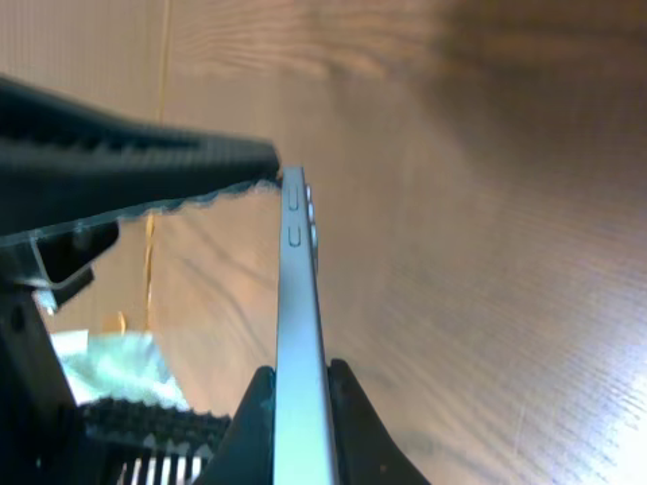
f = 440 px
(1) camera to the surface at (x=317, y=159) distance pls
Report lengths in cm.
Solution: 33.0 cm.
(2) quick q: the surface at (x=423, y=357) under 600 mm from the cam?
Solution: Yes.
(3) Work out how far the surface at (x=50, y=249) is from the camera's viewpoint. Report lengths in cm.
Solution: 14.4 cm.
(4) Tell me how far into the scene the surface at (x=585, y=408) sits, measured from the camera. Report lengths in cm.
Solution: 18.2 cm.
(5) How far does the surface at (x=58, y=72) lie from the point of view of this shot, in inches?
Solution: 22.9 in.
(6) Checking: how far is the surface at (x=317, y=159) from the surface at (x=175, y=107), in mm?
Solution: 373 mm.
